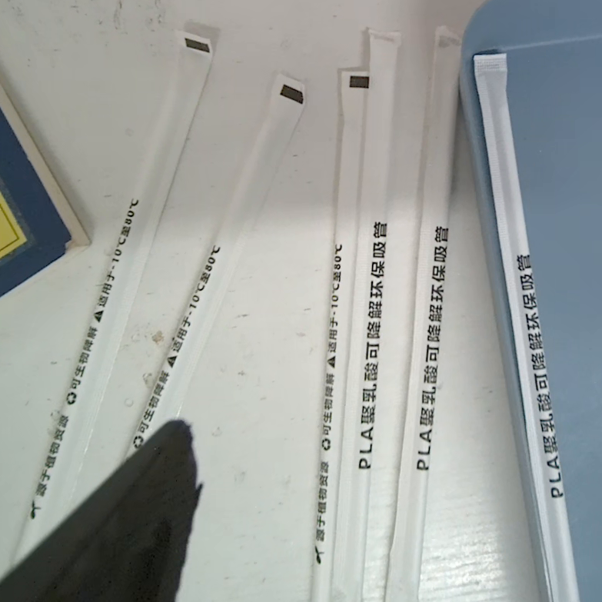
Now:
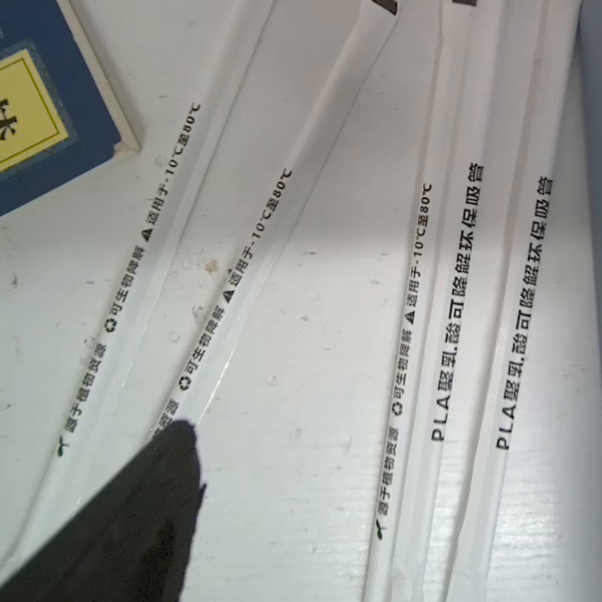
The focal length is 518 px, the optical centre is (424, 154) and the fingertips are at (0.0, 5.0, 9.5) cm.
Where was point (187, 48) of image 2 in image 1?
[126, 153]
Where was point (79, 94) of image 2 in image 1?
[34, 204]
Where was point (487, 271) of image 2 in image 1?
[397, 313]
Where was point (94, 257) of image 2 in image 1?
[55, 341]
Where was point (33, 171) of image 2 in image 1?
out of view
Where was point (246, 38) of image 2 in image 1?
[175, 138]
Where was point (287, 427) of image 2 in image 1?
[233, 471]
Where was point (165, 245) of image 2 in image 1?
[116, 323]
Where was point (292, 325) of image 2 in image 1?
[231, 380]
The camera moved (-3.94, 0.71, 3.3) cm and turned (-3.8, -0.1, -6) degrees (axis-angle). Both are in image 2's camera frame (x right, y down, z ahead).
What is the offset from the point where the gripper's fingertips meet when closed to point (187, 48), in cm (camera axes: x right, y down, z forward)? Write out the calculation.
Same point in image 1: (126, 153)
Lens distortion: small
Without the rotation = (126, 153) rotated by (3.8, 0.1, 6) degrees = (129, 87)
Disparity in x = 129 - 187 = -58 px
Pixels from centre = 129 - 424 = -295 px
Depth = (focal length × move right - pixels from centre × move ahead) / disparity = (518 × (-3.94) - (-295) × 3.3) / (-58) = (-2040.92 - (-973.5)) / (-58) = -1067.42 / (-58) = 18.4 cm
Right of the camera ≈ -8.4 cm
Down from the camera ≈ -3.5 cm
Offset = (right, down, depth) - fingertips = (-8.4, -3.5, 18.4) - (0.0, 5.0, 9.5) = (-8.4, -8.5, 8.9) cm
Between the fingers? no
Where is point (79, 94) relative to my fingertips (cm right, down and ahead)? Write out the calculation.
Same point in image 1: (34, 204)
Lens distortion: small
Without the rotation = (34, 204) rotated by (3.8, 0.1, 6) degrees = (35, 129)
Disparity in x = 35 - 79 = -44 px
Pixels from centre = 35 - 424 = -389 px
Depth = (focal length × move right - pixels from centre × move ahead) / disparity = (518 × (-3.94) - (-389) × 3.3) / (-44) = (-2040.92 - (-1283.7)) / (-44) = -757.22 / (-44) = 17.2 cm
Right of the camera = (x - centre x) × depth / focal length = (79 - 424) × 17.2 / 518 = -11.5 cm
Down from the camera = (y - centre y) × depth / focal length = (94 - 154) × 17.2 / 518 = -2.0 cm
Offset = (right, down, depth) - fingertips = (-11.5, -2.0, 17.2) - (0.0, 5.0, 9.5) = (-11.5, -7.0, 7.7) cm
Between the fingers? no
